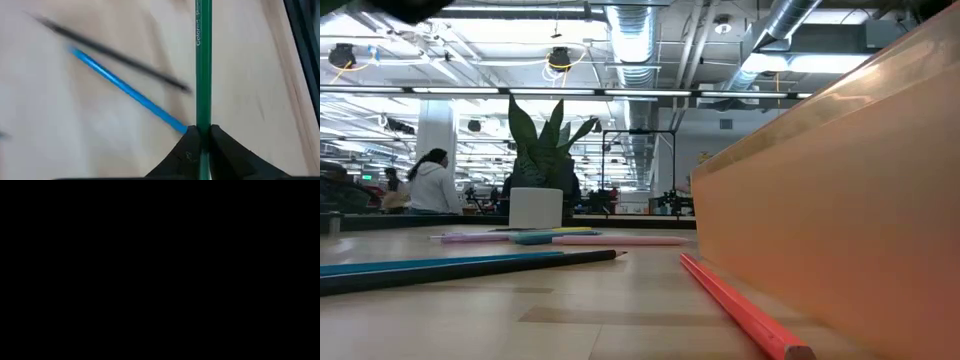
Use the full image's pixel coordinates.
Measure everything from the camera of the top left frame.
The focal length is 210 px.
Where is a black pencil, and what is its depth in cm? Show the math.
Location: (113, 55)
Edge pixels: (33, 16), (192, 90)
Size in the image = √((192 − 33)² + (90 − 16)²) = 175 px
Real size ≈ 18.2 cm
Depth = focal length × real size / size in the image = 210 × 18.2 / 175 = 21.8 cm
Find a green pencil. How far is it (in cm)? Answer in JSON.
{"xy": [202, 58], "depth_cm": 9.7}
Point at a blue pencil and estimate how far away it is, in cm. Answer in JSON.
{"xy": [126, 90], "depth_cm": 20.9}
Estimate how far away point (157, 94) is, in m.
0.21
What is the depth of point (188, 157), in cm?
7.1
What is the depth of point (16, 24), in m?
0.21
